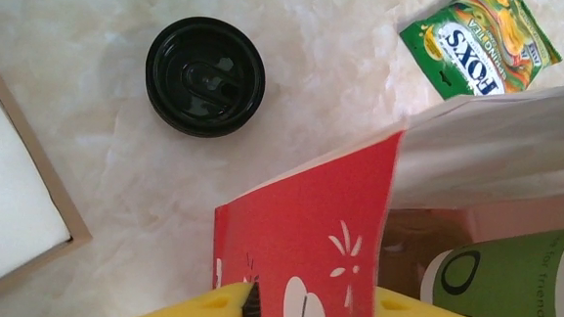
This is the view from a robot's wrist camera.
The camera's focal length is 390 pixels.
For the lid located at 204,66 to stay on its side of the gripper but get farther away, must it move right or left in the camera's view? left
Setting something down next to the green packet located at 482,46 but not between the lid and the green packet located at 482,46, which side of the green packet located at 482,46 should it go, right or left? right
